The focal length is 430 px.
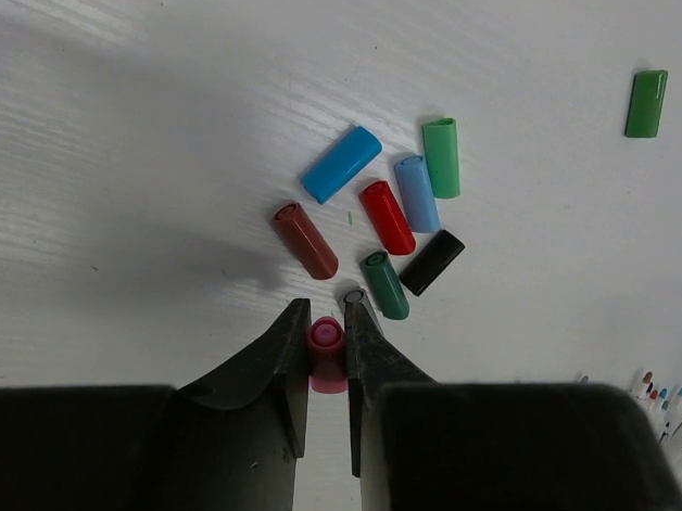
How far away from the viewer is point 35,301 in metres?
0.135

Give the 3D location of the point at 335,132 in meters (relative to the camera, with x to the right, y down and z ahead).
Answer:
(-0.002, -0.044, 0.153)

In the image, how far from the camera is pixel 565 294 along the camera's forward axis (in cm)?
23.6

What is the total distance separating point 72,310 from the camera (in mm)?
140

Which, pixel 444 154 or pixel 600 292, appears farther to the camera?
pixel 600 292

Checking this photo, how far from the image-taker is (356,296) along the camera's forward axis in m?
0.179

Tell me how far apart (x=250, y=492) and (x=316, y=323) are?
2.89 inches

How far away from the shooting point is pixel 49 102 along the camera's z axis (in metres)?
0.119

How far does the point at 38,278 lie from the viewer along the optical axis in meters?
0.133

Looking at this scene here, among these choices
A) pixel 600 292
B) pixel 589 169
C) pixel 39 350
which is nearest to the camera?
pixel 39 350

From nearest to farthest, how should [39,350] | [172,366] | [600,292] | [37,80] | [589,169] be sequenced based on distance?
[37,80] < [39,350] < [172,366] < [589,169] < [600,292]

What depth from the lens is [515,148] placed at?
0.612ft

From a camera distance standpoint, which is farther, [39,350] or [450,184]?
[450,184]

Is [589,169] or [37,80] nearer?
[37,80]

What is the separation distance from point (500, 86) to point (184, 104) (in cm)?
12.2

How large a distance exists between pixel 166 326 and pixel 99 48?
91mm

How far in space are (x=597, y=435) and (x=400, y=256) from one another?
0.153 metres

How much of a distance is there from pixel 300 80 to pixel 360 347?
0.305 feet

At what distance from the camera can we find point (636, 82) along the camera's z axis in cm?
19.8

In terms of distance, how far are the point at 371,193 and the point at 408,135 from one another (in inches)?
1.08

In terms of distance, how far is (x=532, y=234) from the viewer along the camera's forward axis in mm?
210

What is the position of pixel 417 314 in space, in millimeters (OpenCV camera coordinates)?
(36, 28, 199)

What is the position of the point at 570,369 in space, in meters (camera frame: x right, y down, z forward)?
(0.146, 0.072, 0.265)
